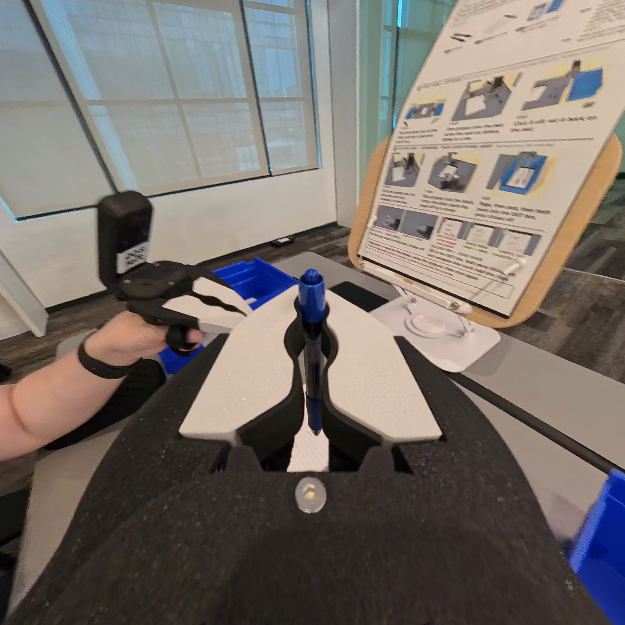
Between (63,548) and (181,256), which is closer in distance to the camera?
(63,548)

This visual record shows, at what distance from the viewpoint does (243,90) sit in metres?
2.593

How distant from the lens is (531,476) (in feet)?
1.019

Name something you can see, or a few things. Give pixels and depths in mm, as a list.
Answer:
- lined notepad [309,453]: 355 mm
- blue pen [312,341]: 123 mm

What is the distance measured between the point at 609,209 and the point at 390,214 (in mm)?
4743

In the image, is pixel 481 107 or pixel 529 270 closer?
pixel 529 270

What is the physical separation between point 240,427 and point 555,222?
0.388 metres

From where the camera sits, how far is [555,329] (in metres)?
1.560

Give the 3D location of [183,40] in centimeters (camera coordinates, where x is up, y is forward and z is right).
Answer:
(228.7, 220.5, -108.3)

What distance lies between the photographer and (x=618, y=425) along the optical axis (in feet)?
1.146

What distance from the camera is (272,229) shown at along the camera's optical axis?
328.7 cm

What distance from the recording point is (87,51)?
1.925 m

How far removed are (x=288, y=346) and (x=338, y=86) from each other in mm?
3830

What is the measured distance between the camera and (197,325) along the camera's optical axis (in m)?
0.259

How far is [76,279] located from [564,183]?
3135 millimetres

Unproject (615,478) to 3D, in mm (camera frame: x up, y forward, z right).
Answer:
(-136, 216, 249)

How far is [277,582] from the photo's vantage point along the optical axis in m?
0.039

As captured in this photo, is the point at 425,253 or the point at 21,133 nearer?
the point at 425,253
